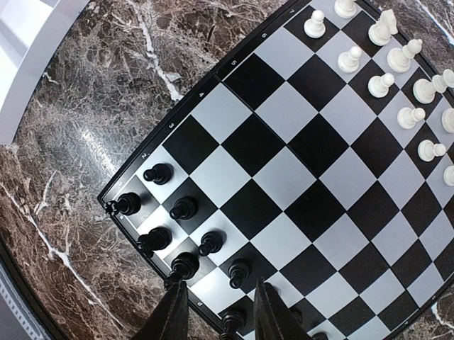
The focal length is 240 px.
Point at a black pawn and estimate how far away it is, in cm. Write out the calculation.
Position in the image: (159, 173)
Edge pixels: (157, 163), (157, 184)
Size in the image = 184 - 163 = 21 px
True size: about 1.5 cm
Distance = focal length * true size / size in the image = 240 * 1.5 / 21 = 17.1 cm
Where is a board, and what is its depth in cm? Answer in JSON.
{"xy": [299, 164], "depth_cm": 15.7}
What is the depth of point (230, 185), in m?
0.17
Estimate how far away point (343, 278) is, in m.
0.15
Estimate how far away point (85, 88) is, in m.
0.21
